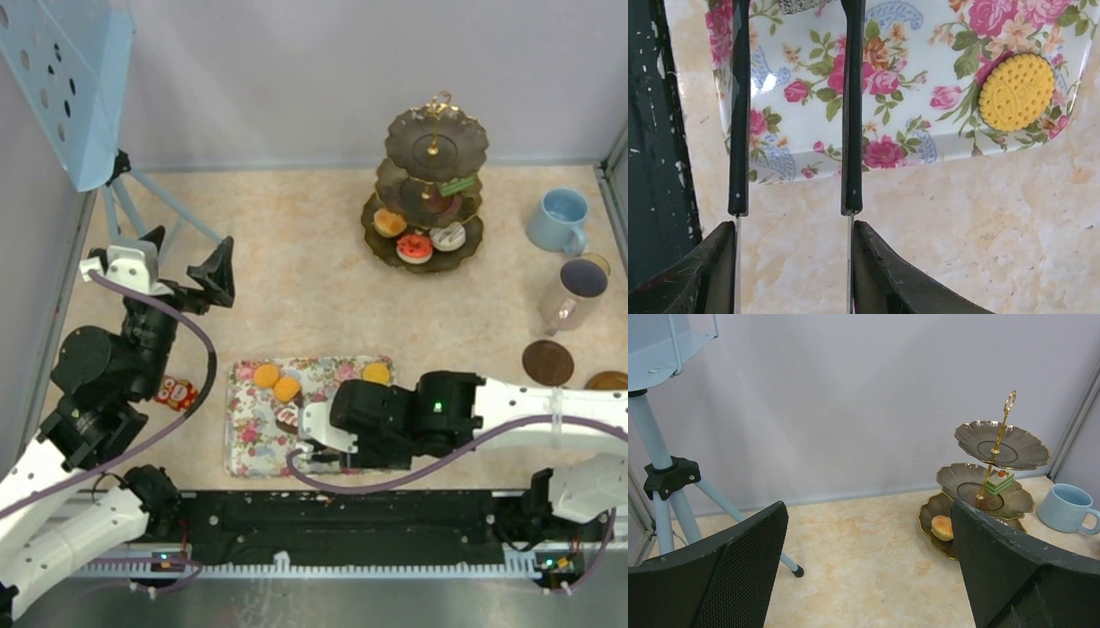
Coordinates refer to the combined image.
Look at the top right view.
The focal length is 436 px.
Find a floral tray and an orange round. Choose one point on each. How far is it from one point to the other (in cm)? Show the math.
Floral tray: at (945, 126), depth ≈ 27.1 cm
Orange round: at (1015, 92), depth ≈ 26.0 cm
Gap in the image plane ≈ 4.4 cm
Depth gap = 27.1 - 26.0 = 1.1 cm
Total distance = √(gap in the image plane² + depth gap²) = √(4.4² + 1.1²) = 4.5 cm
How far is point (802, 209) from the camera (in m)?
0.283
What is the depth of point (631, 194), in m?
0.249
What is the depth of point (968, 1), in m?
0.234
